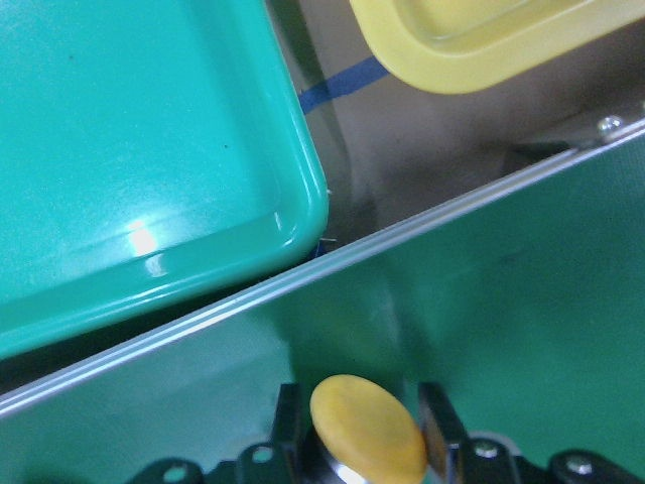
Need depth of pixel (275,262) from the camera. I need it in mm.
193
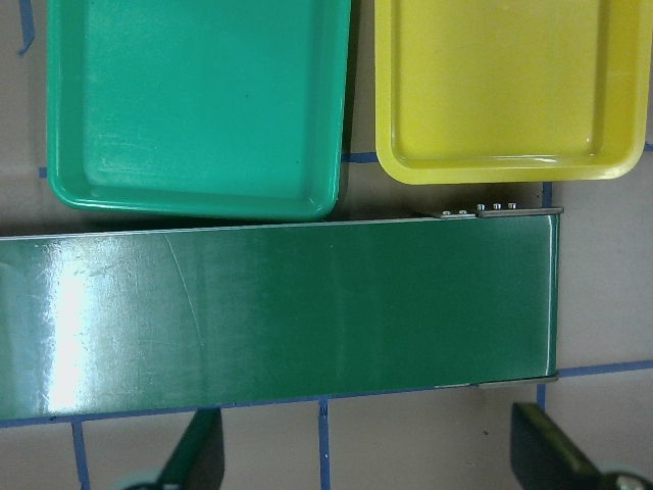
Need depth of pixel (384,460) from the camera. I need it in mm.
503
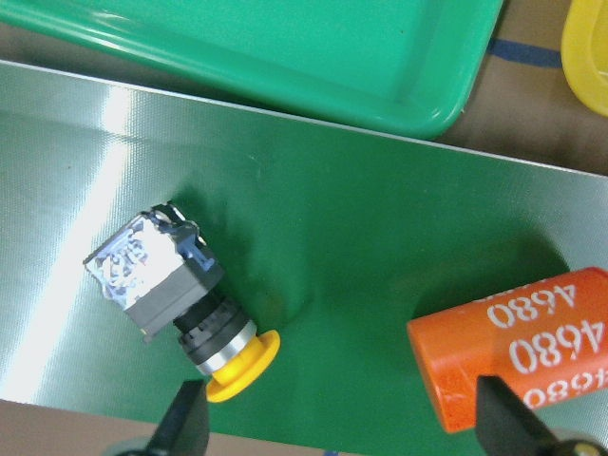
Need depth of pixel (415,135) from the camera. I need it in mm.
223
